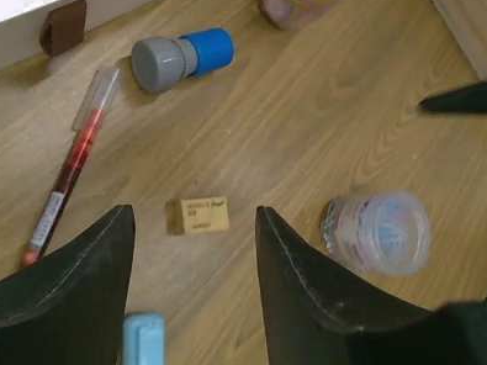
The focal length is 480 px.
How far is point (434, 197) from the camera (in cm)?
44.7
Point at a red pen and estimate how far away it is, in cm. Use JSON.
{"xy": [105, 84], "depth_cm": 29.1}
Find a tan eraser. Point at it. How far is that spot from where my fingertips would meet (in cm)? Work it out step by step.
Where the fingertips would meet: pixel (193, 216), depth: about 14.9 cm
Tan eraser: pixel (201, 216), depth: about 30.4 cm
Ahead = object depth - fingertip depth = 30.4 - 14.9 = 15.5 cm
Right of the fingertips: about -0.2 cm
Down from the fingertips: about 2.0 cm
Total distance = sqrt(ahead^2 + right^2 + down^2) = sqrt(15.5^2 + (-0.2)^2 + 2.0^2) = 15.6 cm
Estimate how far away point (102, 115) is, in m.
0.287
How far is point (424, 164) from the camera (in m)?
0.447
